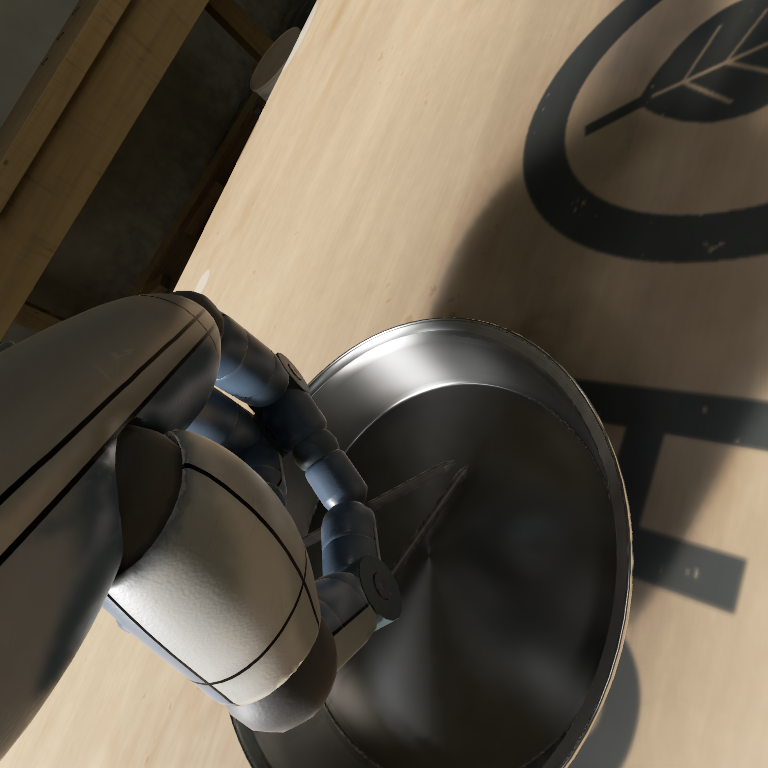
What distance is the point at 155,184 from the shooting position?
272.9 centimetres

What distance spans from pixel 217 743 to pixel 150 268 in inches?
102.25

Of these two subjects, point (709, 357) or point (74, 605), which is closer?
point (74, 605)

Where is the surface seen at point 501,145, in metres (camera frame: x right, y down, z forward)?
(0.057, -0.116, 0.264)

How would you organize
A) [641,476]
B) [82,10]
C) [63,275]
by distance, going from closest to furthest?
[641,476], [82,10], [63,275]

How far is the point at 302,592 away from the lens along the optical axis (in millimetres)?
92

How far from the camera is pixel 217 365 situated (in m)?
0.11

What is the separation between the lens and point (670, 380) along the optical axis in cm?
16.7

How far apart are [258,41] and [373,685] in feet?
9.31

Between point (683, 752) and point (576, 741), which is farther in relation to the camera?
point (683, 752)

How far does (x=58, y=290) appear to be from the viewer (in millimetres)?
2492

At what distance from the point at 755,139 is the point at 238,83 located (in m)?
3.32

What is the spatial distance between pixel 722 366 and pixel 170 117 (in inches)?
123.54

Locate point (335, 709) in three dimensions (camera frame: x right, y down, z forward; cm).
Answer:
(-1.6, 11.0, 18.4)

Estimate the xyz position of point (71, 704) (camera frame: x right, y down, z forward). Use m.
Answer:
(-0.181, 0.185, 0.314)

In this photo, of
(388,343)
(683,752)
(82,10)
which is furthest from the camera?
(82,10)

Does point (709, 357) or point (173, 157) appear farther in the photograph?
point (173, 157)

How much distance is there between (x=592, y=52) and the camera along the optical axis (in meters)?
0.25

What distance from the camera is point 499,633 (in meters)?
0.16

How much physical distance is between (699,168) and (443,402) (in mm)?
121

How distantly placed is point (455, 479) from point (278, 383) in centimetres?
6.9

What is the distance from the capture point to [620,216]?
20.3cm

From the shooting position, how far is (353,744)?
0.17m
